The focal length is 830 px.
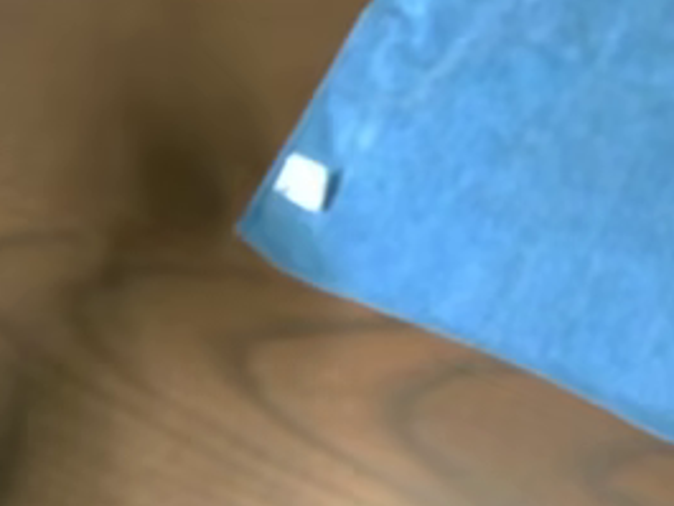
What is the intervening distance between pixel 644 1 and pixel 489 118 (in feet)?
0.304

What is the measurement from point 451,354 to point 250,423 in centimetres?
10.9

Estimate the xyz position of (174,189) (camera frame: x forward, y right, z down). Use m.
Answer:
(0.484, -0.085, -0.034)

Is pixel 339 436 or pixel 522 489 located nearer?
pixel 522 489

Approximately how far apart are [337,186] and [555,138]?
0.378 feet

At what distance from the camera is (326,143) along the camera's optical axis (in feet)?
1.463

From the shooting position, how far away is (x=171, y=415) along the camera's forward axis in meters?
0.443

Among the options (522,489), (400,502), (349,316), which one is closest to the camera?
(522,489)

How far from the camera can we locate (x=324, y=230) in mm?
432

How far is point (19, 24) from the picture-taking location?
0.580 meters

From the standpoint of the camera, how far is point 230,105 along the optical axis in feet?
1.587

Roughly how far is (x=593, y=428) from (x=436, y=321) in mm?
91

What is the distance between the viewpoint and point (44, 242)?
0.517 m

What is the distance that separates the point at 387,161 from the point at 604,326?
5.56 inches

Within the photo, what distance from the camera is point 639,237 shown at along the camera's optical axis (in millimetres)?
354

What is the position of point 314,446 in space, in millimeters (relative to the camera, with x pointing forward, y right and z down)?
(400, -10, 93)

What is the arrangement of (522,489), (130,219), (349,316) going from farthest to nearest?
(130,219), (349,316), (522,489)

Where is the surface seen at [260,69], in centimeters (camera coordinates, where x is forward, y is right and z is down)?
(48.1, -3.9, -9.9)

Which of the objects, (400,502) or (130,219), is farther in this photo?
(130,219)

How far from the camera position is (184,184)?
0.482m

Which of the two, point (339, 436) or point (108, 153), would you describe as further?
point (108, 153)

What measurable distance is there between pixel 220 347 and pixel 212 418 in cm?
3.6

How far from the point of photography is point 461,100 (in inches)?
16.39
